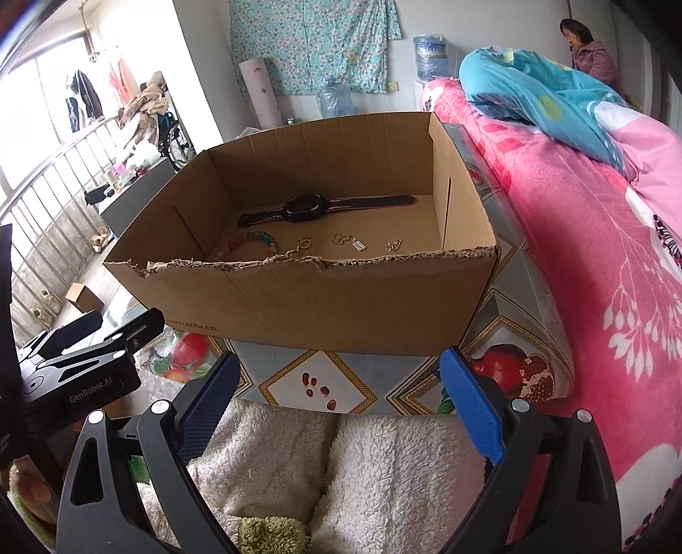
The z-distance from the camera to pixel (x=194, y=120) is 1.441 m.
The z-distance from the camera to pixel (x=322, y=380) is 0.186 m.
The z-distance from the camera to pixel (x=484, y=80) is 0.308 m.
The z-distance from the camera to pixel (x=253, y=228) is 0.324 m.
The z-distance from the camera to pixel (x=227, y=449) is 0.170 m.
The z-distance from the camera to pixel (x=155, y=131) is 1.378 m.
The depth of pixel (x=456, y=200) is 0.162 m.
